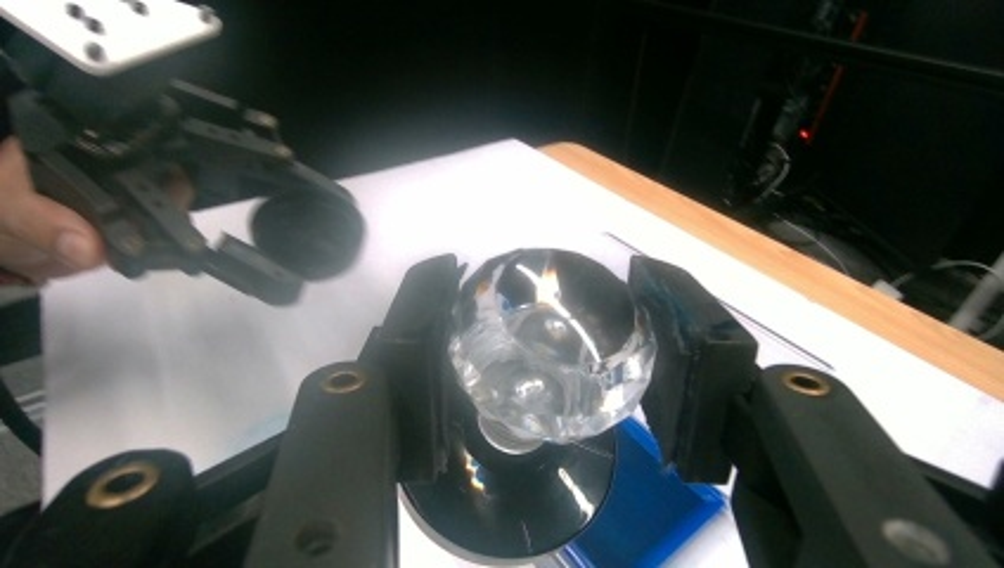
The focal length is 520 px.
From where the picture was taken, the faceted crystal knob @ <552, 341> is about 89 mm away.
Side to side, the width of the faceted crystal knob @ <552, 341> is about 35 mm.
